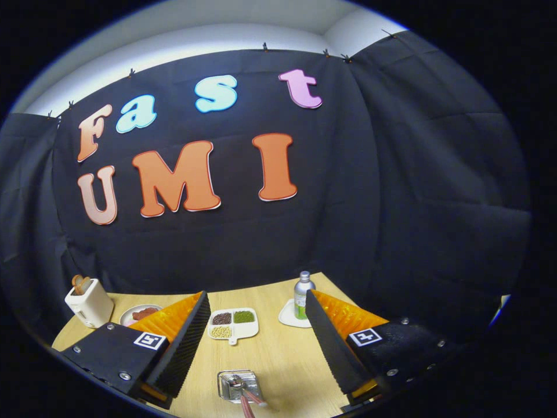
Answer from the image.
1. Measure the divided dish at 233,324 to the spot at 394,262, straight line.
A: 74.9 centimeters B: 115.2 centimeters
A
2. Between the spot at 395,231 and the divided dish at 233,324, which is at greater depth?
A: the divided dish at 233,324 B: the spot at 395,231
B
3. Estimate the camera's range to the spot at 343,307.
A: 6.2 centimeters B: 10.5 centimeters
B
